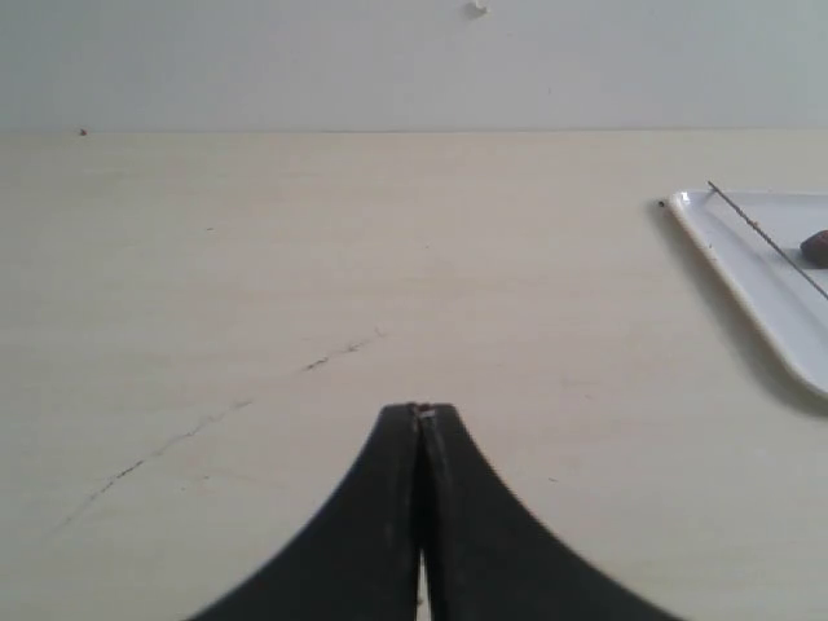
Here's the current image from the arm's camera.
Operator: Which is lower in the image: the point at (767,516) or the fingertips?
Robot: The point at (767,516)
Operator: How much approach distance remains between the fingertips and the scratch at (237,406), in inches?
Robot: About 8 inches
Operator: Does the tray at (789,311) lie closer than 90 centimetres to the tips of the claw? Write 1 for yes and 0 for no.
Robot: 1
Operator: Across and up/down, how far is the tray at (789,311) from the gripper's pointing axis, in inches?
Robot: Right by 10 inches / down by 4 inches
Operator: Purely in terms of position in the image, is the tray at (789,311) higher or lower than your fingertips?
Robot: Higher
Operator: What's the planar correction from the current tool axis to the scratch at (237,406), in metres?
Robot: Left by 0.10 metres / down by 0.12 metres
